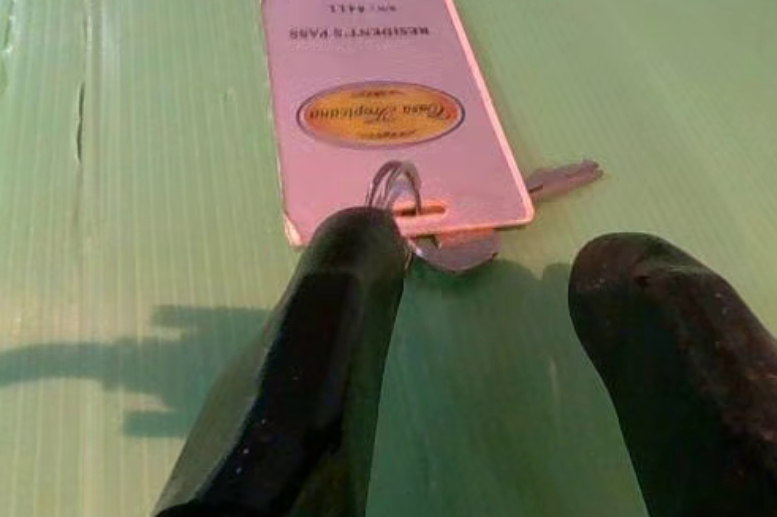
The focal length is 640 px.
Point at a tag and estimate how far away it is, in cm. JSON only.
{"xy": [375, 78], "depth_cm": 15.2}
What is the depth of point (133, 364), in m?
0.111
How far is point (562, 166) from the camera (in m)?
0.150
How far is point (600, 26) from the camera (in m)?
0.183
